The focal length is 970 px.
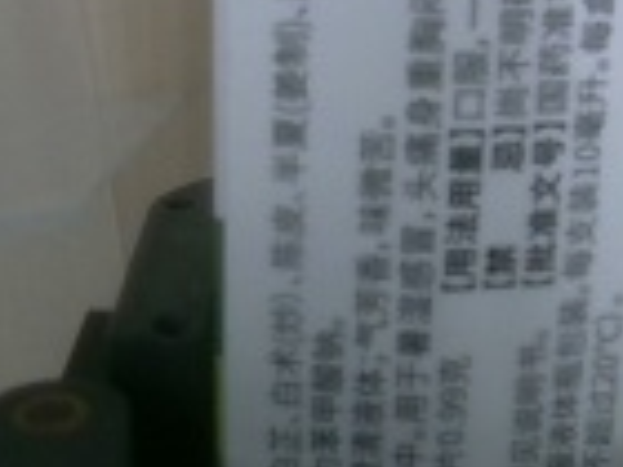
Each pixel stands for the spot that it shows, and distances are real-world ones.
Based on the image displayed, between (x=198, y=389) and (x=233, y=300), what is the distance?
16 millimetres

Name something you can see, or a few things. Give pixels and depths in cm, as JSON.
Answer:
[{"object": "white-and-green box", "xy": [456, 104], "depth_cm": 6.2}]

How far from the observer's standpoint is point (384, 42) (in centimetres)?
6.1

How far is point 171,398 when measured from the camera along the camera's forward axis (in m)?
0.078

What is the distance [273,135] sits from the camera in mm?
62

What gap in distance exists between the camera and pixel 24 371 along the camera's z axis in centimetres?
18.8

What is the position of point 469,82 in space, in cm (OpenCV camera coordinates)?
(1.0, -1.0, 6.2)

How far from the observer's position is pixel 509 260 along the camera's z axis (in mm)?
66

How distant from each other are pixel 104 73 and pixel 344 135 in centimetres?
11.9

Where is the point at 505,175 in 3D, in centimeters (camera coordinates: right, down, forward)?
(1.3, -0.4, 6.4)

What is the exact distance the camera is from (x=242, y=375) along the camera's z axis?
0.067 metres

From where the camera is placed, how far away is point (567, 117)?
2.51 inches

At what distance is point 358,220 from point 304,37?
0.041ft

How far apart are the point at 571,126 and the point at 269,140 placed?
0.79 inches

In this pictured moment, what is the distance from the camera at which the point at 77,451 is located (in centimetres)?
6.9
